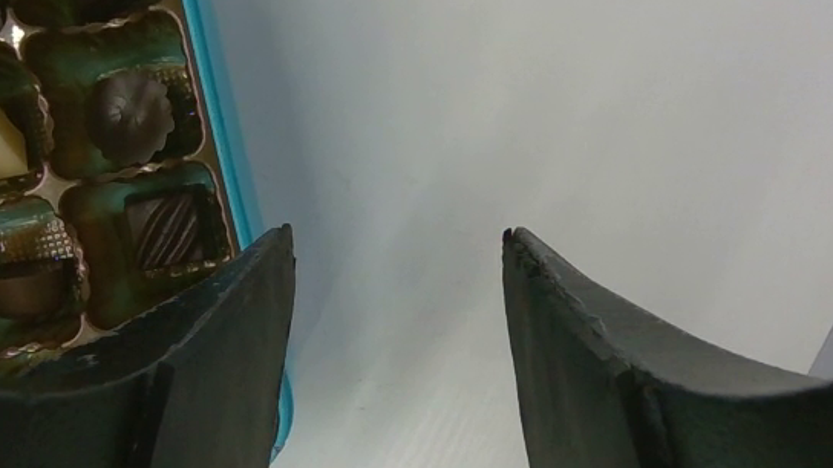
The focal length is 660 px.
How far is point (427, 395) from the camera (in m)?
0.248
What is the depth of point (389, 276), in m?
0.245
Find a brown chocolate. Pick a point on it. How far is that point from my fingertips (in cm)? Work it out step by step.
Where the fingertips would meet: pixel (396, 240), depth ≈ 15.0 cm
Brown chocolate: pixel (26, 285), depth ≈ 19.8 cm
Forward = object depth − fingertip depth = 19.8 − 15.0 = 4.8 cm
Right of the fingertips ≈ -11.2 cm
Down from the fingertips ≈ 1.9 cm
Straight-line distance = √(forward² + right² + down²) = √(4.8² + (-11.2)² + 1.9²) = 12.3 cm
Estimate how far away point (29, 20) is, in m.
0.186
